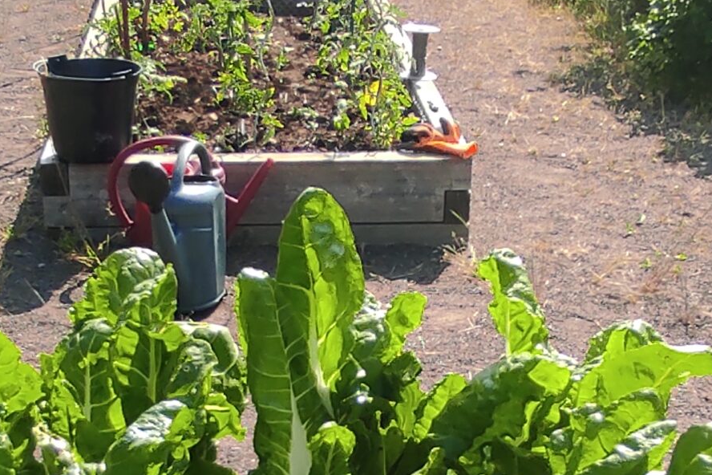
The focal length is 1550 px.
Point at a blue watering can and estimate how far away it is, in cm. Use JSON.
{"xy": [188, 223], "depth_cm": 400.3}
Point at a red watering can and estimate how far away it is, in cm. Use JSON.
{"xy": [143, 213], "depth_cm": 395.2}
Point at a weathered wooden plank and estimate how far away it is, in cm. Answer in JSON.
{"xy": [289, 180], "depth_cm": 451.9}
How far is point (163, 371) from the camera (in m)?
2.05
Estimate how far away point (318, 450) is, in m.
2.02
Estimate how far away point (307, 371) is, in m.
2.02
